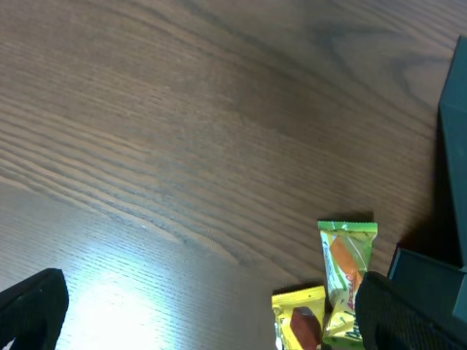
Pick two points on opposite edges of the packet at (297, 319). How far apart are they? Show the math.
Real size ~ 4.6 cm
Edges: (276, 322), (323, 317)
Apparent size = sqrt((323 - 276)**2 + (322 - 317)**2) = 47 px
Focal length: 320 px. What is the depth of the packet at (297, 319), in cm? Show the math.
Distance from the camera = focal length * real size / apparent size = 320 * 4.6 / 47 = 31.3 cm
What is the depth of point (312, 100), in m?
0.330
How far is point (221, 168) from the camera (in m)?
0.325
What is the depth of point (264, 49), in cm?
32.8
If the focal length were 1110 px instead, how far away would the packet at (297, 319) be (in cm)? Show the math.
Distance from the camera = focal length * real size / apparent size = 1110 * 4.6 / 47 = 108.6 cm
